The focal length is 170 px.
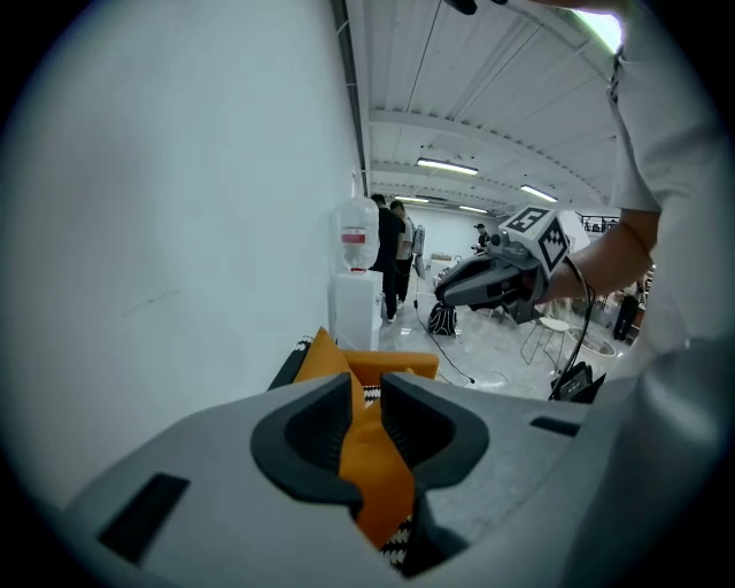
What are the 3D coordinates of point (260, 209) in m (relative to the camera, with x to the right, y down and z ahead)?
(-0.295, -0.230, 0.422)

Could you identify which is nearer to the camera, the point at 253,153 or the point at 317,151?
the point at 253,153

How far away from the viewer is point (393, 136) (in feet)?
8.252

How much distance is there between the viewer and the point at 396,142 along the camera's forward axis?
2730mm

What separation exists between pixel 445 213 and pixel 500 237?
505.3cm

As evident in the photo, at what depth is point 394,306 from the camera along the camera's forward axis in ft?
7.671

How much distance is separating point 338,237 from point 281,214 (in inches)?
27.83

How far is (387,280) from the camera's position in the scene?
2152 mm

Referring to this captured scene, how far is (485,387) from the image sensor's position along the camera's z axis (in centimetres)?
125.6

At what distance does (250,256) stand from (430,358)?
3.068 ft

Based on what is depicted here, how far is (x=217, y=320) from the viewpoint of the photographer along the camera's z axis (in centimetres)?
29.4

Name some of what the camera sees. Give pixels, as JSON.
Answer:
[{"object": "water dispenser", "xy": [356, 286]}]

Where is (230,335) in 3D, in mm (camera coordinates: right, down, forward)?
(-304, 104, 329)

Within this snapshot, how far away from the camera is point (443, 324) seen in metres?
2.103

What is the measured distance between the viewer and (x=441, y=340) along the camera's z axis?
6.599ft

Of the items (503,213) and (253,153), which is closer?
(253,153)

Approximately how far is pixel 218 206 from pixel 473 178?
5272mm

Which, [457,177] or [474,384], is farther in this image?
[457,177]
